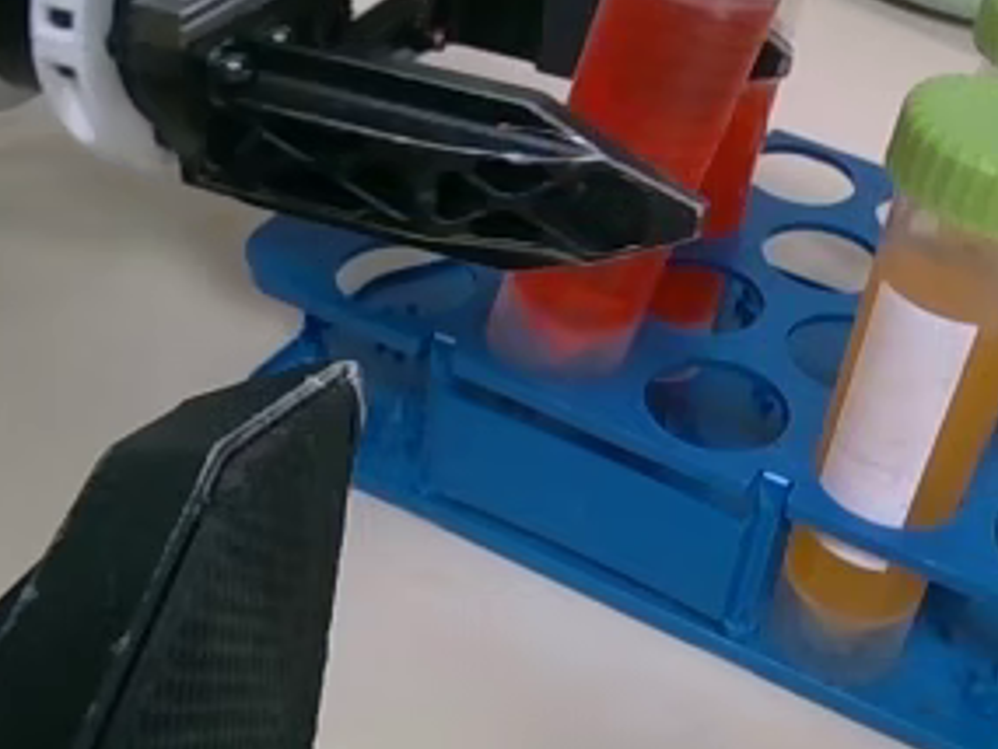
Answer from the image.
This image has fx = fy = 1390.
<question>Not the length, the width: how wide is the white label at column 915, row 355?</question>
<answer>1.6 cm.</answer>
